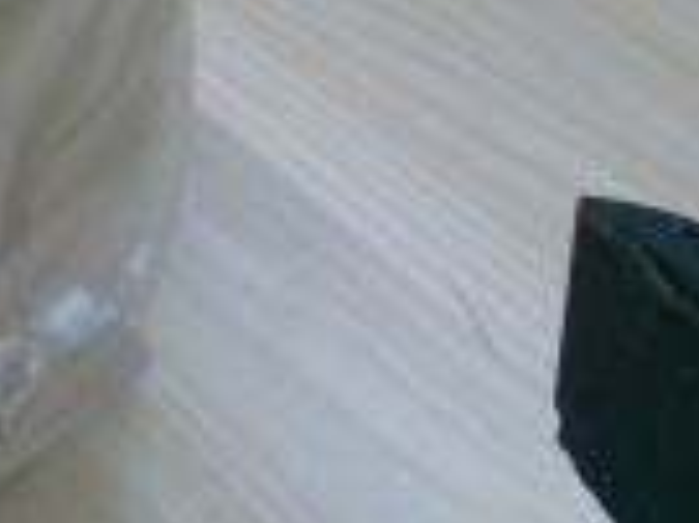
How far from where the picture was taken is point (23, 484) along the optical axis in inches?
9.59

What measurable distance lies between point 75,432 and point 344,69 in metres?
0.139

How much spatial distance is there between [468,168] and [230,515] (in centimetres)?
12.2

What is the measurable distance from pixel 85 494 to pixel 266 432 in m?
0.044

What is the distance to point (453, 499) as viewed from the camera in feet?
0.848

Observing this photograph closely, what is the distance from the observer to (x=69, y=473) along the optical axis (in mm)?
247

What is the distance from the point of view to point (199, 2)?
34.2cm

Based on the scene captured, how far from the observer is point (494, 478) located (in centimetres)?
26.4

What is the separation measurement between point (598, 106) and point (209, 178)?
11.8 cm

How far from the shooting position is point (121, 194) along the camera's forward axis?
19.0 centimetres

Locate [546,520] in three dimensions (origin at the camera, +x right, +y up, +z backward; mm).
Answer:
(42, -57, -260)

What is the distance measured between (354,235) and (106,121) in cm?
13.2

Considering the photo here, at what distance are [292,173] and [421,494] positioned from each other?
0.311 ft

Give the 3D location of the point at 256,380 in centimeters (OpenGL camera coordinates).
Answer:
(-2.3, -2.8, -26.8)

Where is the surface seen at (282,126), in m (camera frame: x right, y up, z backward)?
(-0.020, 0.038, -0.316)

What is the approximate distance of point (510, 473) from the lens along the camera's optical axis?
0.870ft

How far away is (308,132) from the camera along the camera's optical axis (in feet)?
1.038

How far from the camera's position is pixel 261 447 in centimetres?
25.8
